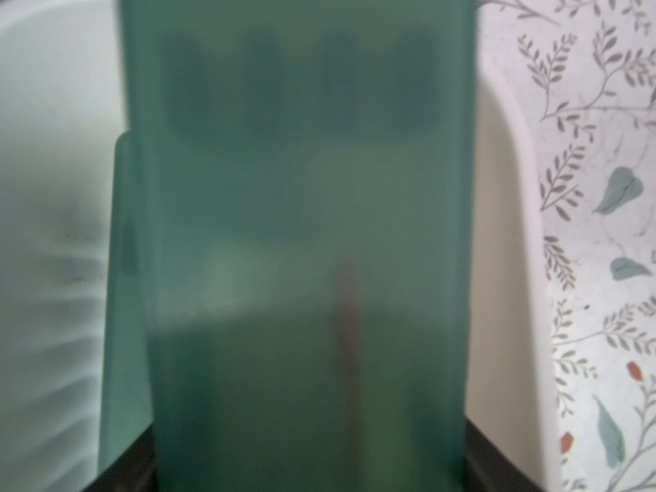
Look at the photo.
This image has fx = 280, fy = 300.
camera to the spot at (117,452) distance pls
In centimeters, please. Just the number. 9.6
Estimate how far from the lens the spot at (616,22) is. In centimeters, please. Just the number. 16.7
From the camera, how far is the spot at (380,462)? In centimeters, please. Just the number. 6.6
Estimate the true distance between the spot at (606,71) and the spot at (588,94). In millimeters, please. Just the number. 18
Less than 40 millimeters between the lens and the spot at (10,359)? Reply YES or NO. NO
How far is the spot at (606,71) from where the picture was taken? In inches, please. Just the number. 6.4
